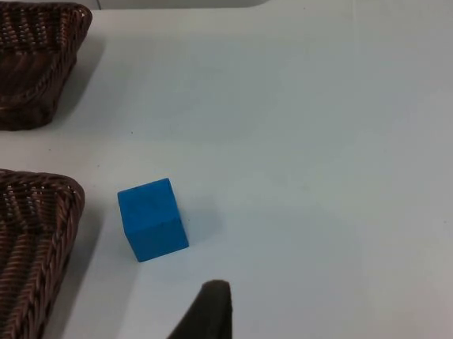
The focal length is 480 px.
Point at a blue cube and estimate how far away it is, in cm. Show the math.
Location: (155, 235)
Opposite edges: (141, 186), (161, 254)
Apparent span = sqrt((161 - 141)^2 + (254 - 186)^2) = 71 px
True span: about 6.5 cm
Distance from the camera = focal length * true span / apparent span = 480 * 6.5 / 71 = 43.9 cm
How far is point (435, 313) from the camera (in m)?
0.395
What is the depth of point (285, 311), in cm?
40.4
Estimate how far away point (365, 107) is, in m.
0.559
